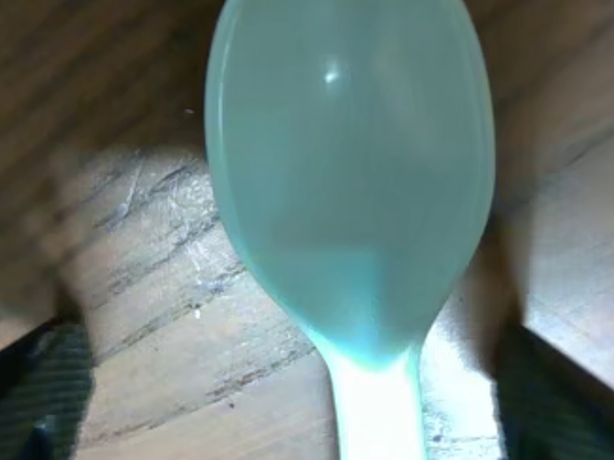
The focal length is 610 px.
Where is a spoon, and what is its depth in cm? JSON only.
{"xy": [349, 151], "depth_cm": 7.3}
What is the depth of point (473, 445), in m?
0.106
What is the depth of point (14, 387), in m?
0.072
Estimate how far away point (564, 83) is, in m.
0.075
